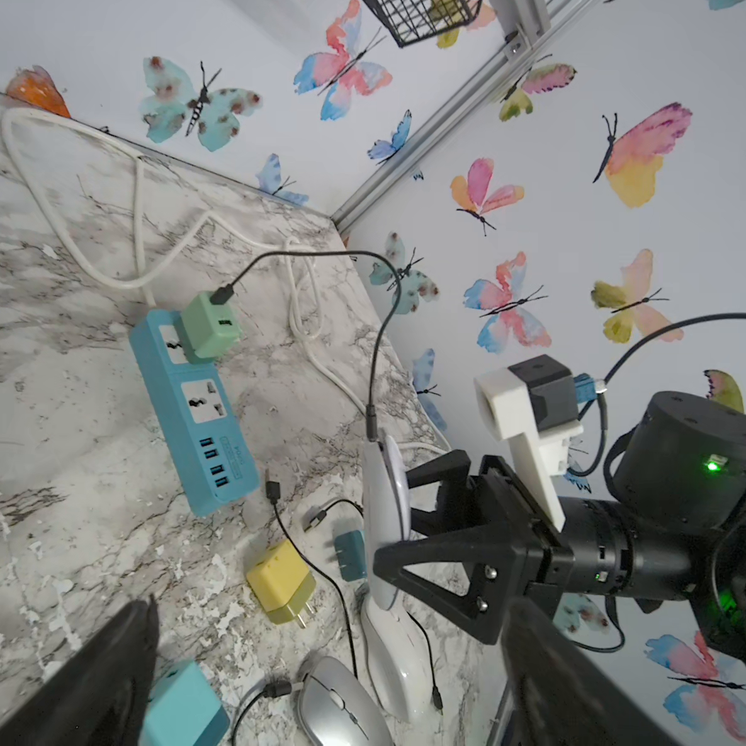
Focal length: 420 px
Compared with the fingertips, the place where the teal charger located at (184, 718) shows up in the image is lower.
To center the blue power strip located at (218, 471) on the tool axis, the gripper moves 8.1 cm left and 12.3 cm down.
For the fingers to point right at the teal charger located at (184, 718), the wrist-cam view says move down.
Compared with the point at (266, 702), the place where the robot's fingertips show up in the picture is higher.
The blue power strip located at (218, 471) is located 24.8 cm from the end effector's fingertips.
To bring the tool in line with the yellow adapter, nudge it left.
